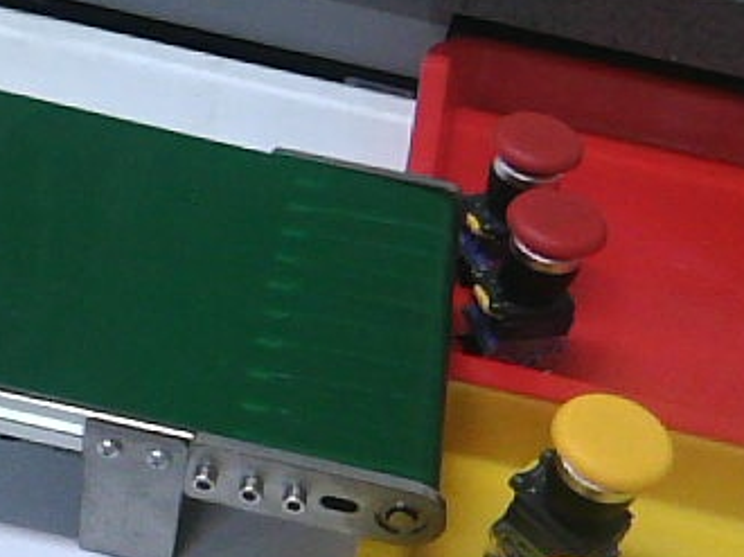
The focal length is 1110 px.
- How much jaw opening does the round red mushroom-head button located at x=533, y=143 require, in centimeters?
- I'd say 3.4 cm.
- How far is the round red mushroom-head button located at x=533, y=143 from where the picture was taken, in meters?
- 0.450 m.
